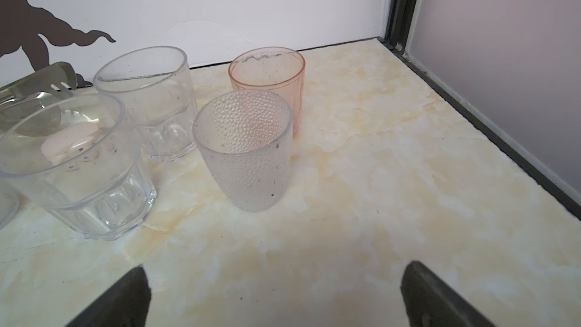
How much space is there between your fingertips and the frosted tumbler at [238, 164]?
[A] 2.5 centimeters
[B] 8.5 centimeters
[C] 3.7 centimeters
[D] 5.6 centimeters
[B]
